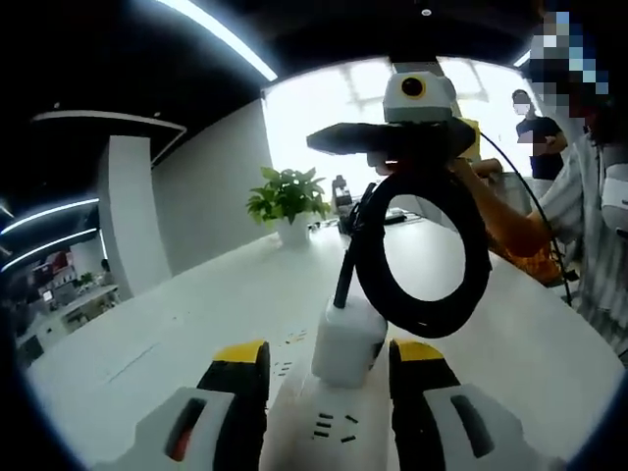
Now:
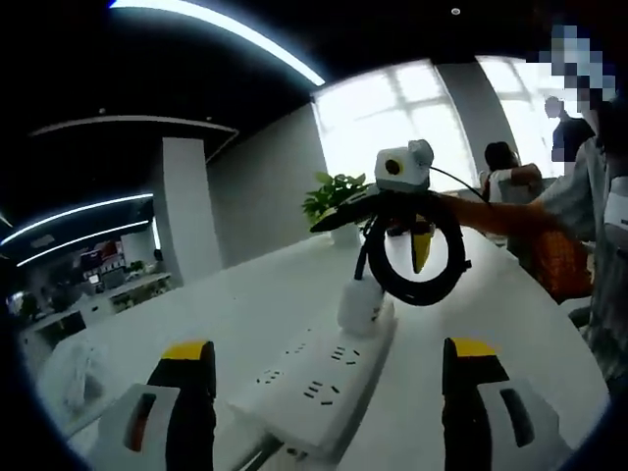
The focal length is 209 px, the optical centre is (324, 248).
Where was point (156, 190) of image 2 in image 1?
[102, 195]
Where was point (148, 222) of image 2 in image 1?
[96, 229]
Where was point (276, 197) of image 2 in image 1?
[221, 198]
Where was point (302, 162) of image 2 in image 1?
[248, 160]
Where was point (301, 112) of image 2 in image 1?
[250, 108]
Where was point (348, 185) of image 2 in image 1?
[296, 181]
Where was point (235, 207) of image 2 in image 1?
[180, 210]
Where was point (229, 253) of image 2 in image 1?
[175, 260]
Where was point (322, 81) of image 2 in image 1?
[274, 76]
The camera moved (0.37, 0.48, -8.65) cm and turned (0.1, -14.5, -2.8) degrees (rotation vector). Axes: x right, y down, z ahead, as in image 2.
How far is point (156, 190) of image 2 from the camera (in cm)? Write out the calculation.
Same point in image 1: (102, 195)
Lens distortion: too large to triangulate
Depth ~ 210.9 cm
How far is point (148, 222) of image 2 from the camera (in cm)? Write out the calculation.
Same point in image 1: (96, 229)
Lens distortion: too large to triangulate
Depth ~ 379.9 cm
